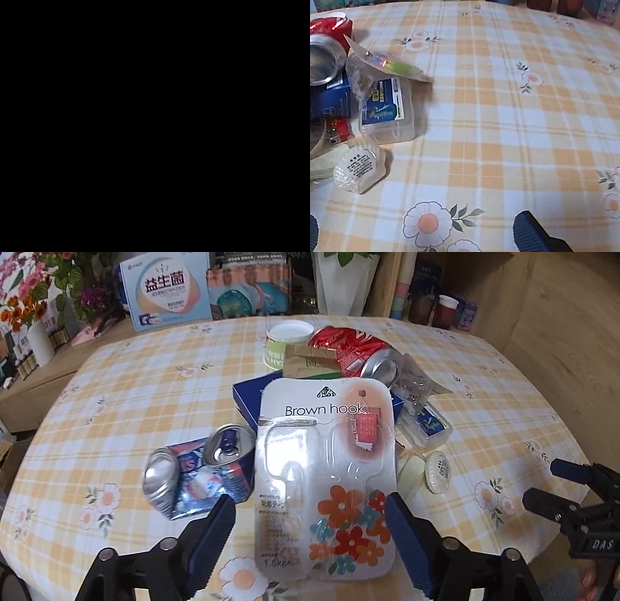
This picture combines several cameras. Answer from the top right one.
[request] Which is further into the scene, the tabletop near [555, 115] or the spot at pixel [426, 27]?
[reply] the spot at pixel [426, 27]
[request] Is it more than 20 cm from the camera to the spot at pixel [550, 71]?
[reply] yes
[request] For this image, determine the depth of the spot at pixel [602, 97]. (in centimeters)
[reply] approx. 31.3 cm
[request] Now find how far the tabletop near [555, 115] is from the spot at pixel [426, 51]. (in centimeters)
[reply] approx. 20.4 cm
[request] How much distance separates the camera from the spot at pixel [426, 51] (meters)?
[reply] approx. 0.352 m
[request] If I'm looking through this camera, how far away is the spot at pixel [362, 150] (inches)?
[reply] approx. 8.0 in
